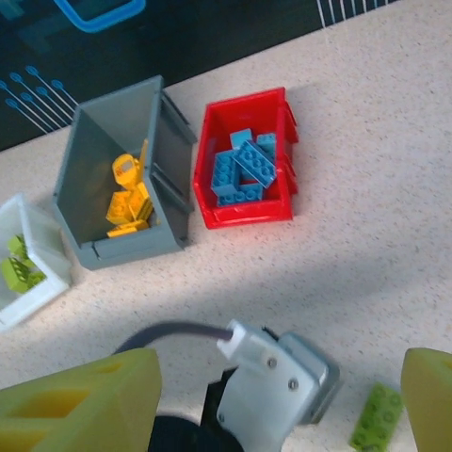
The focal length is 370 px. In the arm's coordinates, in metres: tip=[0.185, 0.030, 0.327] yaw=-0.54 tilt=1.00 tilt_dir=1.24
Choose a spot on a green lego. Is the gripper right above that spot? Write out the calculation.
Green lego: pixel (380, 414)
Where the gripper would land: (377, 416)
Offset right in the picture ~ 0.004 m
Offset up in the picture ~ 0.001 m
Picture right, in the arm's axes = (cos(yaw), sin(yaw)) = (cos(-0.54), sin(-0.54)) = (0.858, -0.514)
Picture up, in the arm's axes = (-sin(yaw), cos(yaw)) = (0.514, 0.858)
Move = offset right * picture right + offset up * picture up = 0.004 * (0.858, -0.514) + 0.001 * (0.514, 0.858) = (0.004, -0.001) m
New position = tip + move = (0.185, 0.030) + (0.004, -0.001) = (0.189, 0.029) m
Length of the move = sqrt(0.004**2 + (-0.001)**2) = 0.004 m
Lined up (within 0.02 m)? 0.004 < 0.02, so yes
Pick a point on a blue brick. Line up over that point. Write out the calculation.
Blue brick: pixel (252, 159)
Where the gripper would land: (377, 416)
Offset right in the picture ~ -0.119 m
Offset up in the picture ~ 0.312 m
Picture right, in the arm's axes = (cos(yaw), sin(yaw)) = (cos(-0.54), sin(-0.54)) = (0.858, -0.514)
Picture up, in the arm's axes = (-sin(yaw), cos(yaw)) = (0.514, 0.858)
Move = offset right * picture right + offset up * picture up = -0.119 * (0.858, -0.514) + 0.312 * (0.514, 0.858) = (0.058, 0.329) m
New position = tip + move = (0.185, 0.030) + (0.058, 0.329) = (0.243, 0.359) m
Length of the move = sqrt(0.058**2 + 0.329**2) = 0.334 m
Lined up already (within 0.02 m)? 0.334 >= 0.02, so no
